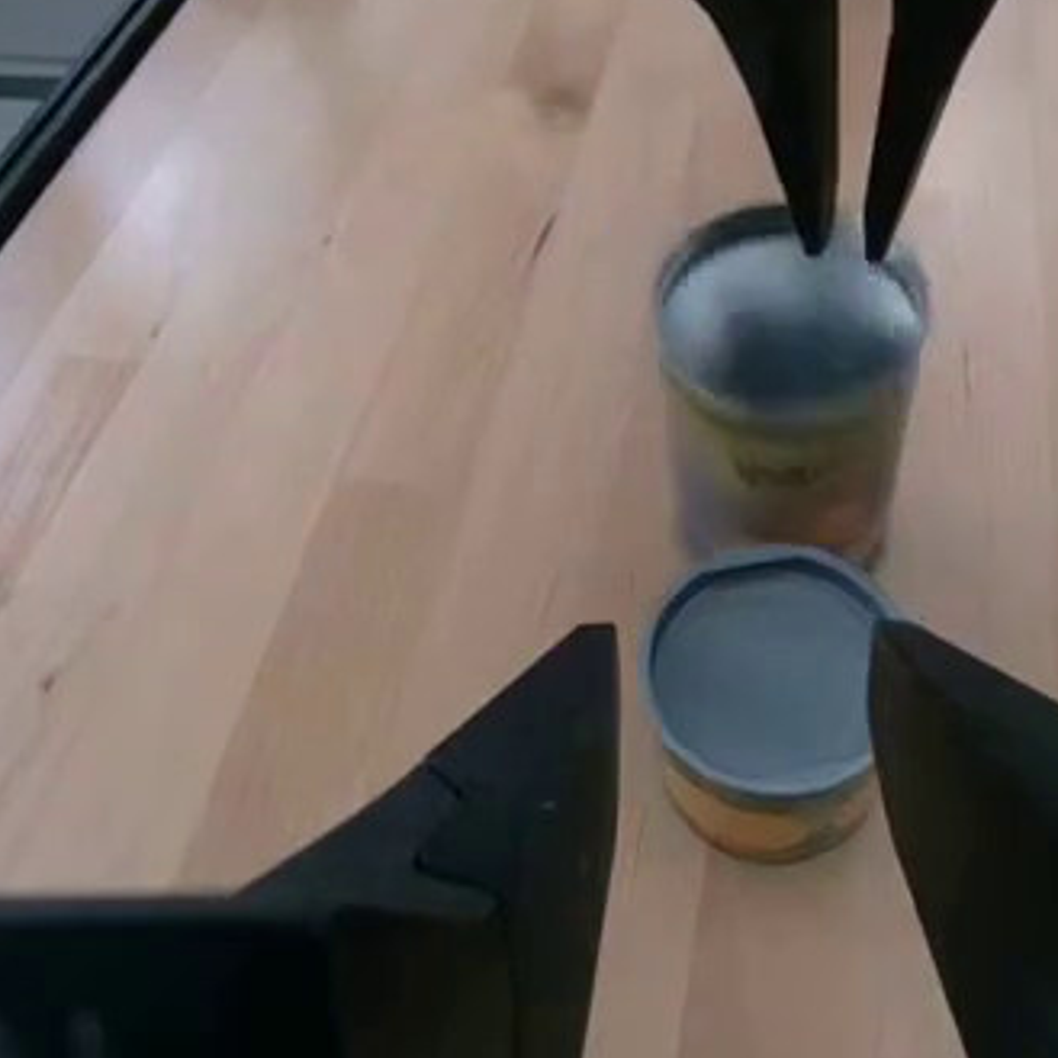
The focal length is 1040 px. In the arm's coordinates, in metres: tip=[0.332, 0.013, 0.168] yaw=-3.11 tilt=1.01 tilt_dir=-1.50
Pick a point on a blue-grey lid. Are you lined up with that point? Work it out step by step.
Blue-grey lid: pixel (770, 702)
Where the gripper would land if lowered straight down: (755, 1022)
Gap right in the image ≈ 0.006 m
Gap up in the image ≈ 0.060 m
Image right, in the arm's axes = (cos(yaw), sin(yaw)) = (cos(-3.11), sin(-3.11)) = (-1.000, -0.032)
Image up, in the arm's axes = (-sin(yaw), cos(yaw)) = (0.032, -1.000)
Move = gap right * image right + gap up * image up = 0.006 * (-1.000, -0.032) + 0.060 * (0.032, -1.000) = (-0.004, -0.060) m
Target = tip + move = (0.332, 0.013) + (-0.004, -0.060) = (0.328, -0.047) m
Distance to move = sqrt((-0.004)^2 + (-0.060)^2) = 0.060 m
Lined up (within 0.02 m)? 0.060 >= 0.02, so no
